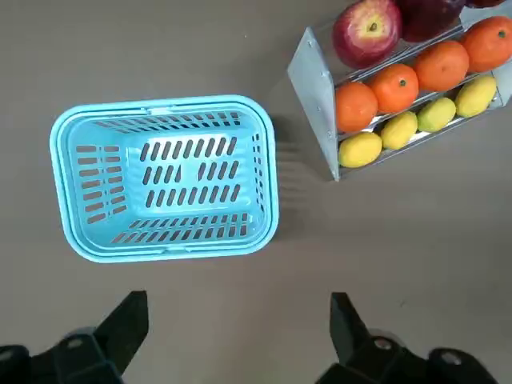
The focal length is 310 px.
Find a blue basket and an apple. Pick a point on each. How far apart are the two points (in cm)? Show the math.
Blue basket: at (162, 179), depth ≈ 62.7 cm
Apple: at (366, 30), depth ≈ 35.1 cm
Gap in the image plane ≈ 35.2 cm
Depth gap = 62.7 − 35.1 = 27.6 cm
Distance = √(gap in the image plane² + depth gap²) = √(35.2² + 27.6²) = 44.7 cm
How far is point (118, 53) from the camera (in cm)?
58.8
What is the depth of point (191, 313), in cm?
67.1
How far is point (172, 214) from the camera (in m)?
0.633
